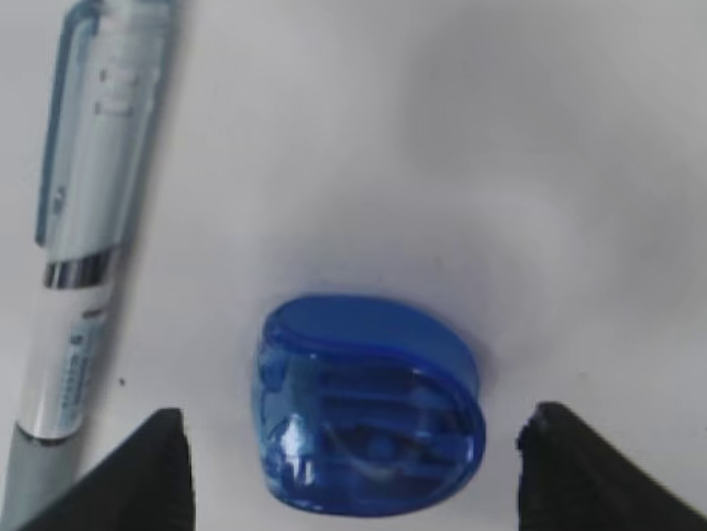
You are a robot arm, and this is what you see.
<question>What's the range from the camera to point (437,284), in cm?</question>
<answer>13.0 cm</answer>
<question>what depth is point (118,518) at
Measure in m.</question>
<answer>0.086 m</answer>
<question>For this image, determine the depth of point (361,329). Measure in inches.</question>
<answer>4.8 in</answer>
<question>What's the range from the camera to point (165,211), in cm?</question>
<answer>13.0 cm</answer>
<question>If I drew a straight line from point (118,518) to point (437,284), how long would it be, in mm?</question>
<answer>66 mm</answer>
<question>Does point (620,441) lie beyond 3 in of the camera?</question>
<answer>Yes</answer>
